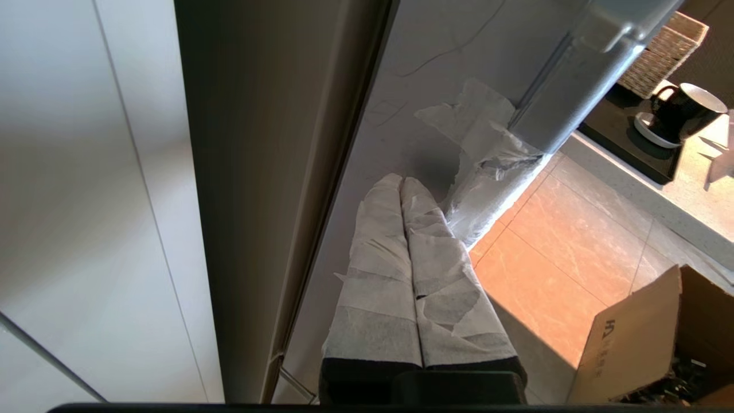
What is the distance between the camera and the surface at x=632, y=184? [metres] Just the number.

0.60

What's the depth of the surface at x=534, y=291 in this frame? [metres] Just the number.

1.43

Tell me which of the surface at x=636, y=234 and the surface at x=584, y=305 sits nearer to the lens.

surface at x=584, y=305

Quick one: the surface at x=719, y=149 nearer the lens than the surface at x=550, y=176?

Yep

